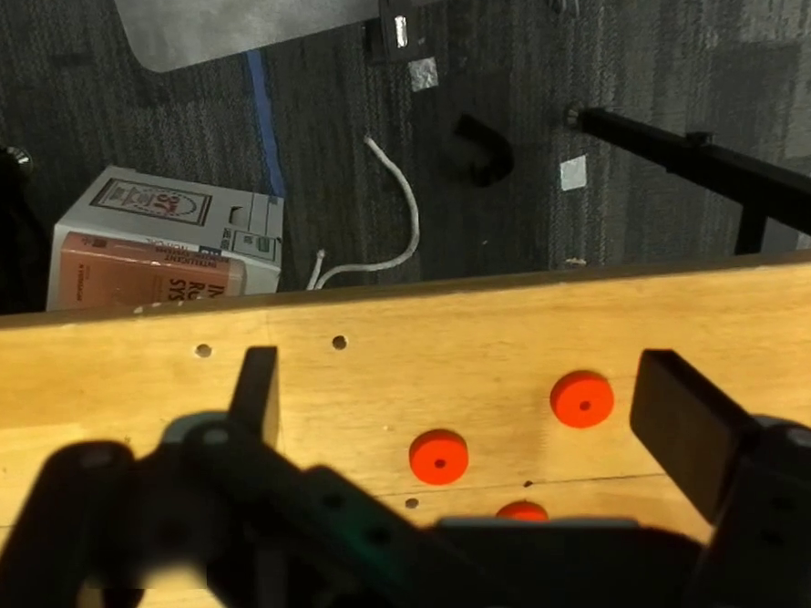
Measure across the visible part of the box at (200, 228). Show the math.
Real span ≈ 36.5 cm
Endpoints: (54, 240), (281, 222)
Span in pixels = √((281 - 54)² + (240 - 222)²) = 228 px
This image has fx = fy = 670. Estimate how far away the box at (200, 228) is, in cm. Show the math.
Distance from the camera = focal length × real span / span in pixels = 670 × 36.5 / 228 = 107.3 cm
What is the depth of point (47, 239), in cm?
124.1
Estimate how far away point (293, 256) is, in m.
1.301
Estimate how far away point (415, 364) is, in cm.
40.0
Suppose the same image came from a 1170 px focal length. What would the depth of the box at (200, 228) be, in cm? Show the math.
Distance from the camera = focal length × real span / span in pixels = 1170 × 36.5 / 228 = 187.3 cm
